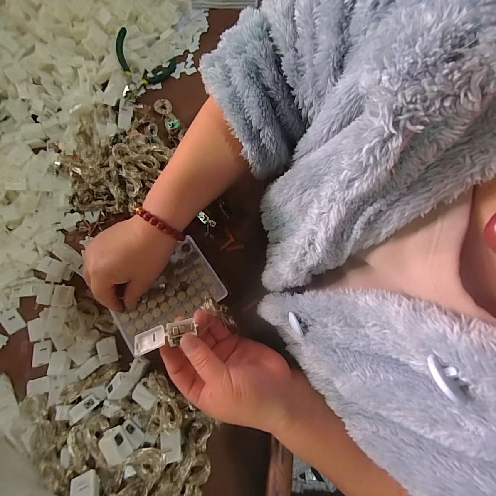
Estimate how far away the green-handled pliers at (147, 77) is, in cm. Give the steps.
Opposite edges: (116, 36), (174, 72)
Real size parallel to the image plane: about 10.9 cm
Size in pixels = sqrt((174 - 116)^2 + (72 - 36)^2) = 68 px
Focal length: about 260 px
Depth = focal length * real size / size in pixels = 260 * 10.9 / 68 = 41.7 cm
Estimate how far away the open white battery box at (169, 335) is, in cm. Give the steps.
Opposite edges: (134, 346), (197, 326)
Real size parallel to the image plane: about 6.0 cm
Size in pixels = sqrt((197 - 134)^2 + (346 - 326)^2) = 66 px
Depth = focal length * real size / size in pixels = 260 * 6.0 / 66 = 23.6 cm
